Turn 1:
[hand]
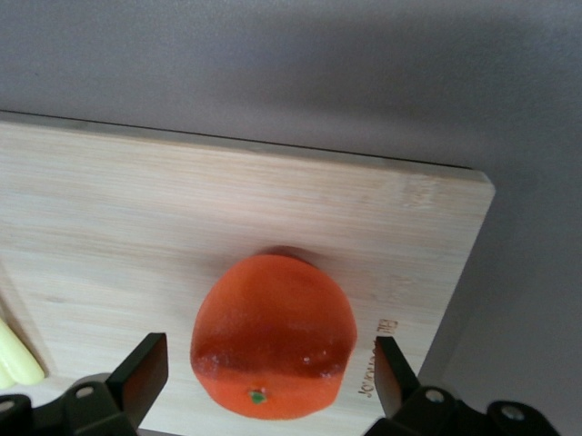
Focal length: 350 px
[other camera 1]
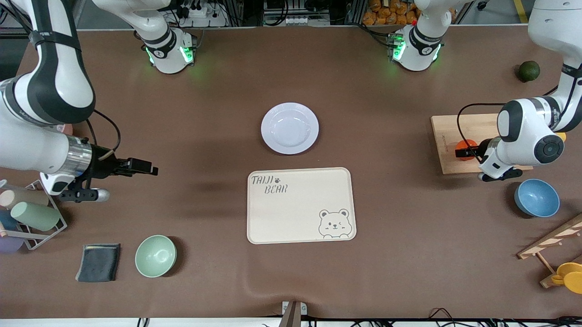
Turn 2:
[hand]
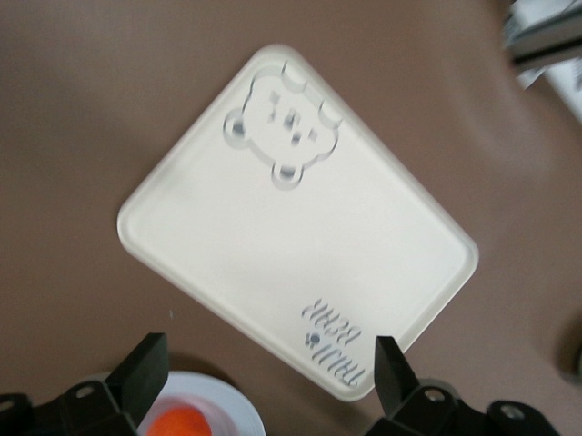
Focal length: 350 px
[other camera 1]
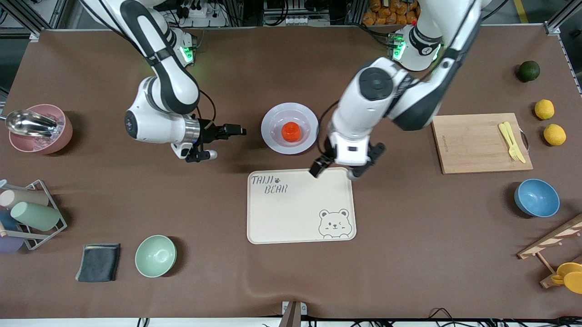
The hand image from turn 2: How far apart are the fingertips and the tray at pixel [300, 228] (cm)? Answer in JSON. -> {"result_cm": 25.1}
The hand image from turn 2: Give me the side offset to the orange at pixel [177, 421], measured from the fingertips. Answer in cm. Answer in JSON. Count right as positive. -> {"right_cm": -11.7}
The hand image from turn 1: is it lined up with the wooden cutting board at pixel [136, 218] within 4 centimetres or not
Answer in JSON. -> {"result": false}
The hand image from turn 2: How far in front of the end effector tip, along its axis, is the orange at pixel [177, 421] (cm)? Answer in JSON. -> {"result_cm": 20.3}
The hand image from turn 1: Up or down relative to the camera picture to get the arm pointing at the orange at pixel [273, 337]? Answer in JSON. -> {"result": "up"}
